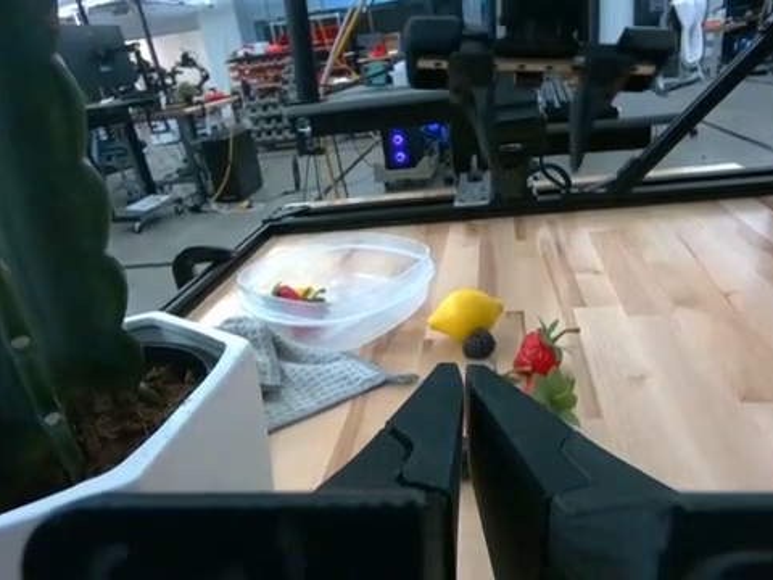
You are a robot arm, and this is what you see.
What forward advance puts the fingertips level with the dark berry near (480, 343)? No need to be exact. Tell me briefly.
=> Still 28 cm.
Please say if the dark berry near (480, 343) is on the left or right of the tool. Tell me briefly.
=> My answer: right.
Tell me if the cactus near (15, 343) is further right than the fingers.
=> No
How far forward along the gripper's axis does the cactus near (15, 343) sit relative to the gripper's fingertips? No need to be exact. Tell me briefly.
=> Something like 3 cm.
